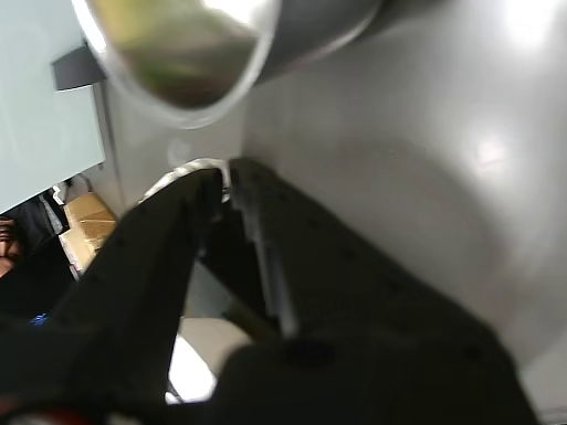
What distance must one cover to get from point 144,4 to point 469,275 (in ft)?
0.905

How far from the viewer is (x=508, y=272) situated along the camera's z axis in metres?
0.246

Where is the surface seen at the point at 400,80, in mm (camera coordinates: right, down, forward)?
(65, -73, 249)

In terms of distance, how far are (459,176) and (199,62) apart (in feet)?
0.561

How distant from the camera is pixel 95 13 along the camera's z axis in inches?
10.95

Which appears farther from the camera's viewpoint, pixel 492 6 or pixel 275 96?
pixel 275 96

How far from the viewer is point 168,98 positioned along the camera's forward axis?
0.847 feet

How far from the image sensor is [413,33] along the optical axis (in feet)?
0.747

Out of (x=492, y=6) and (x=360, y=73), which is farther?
(x=360, y=73)

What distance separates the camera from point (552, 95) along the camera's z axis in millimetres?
186

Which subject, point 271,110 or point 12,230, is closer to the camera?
point 271,110

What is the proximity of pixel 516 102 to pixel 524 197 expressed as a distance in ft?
0.165

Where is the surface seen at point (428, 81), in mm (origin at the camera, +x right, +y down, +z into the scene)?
(77, -69, 236)

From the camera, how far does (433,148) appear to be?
25.3 centimetres

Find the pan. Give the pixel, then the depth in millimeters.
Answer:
[188, 46], 294 millimeters

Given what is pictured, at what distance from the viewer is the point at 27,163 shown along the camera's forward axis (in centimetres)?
52.6

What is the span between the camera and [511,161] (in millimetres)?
218

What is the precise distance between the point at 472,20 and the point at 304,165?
173 mm
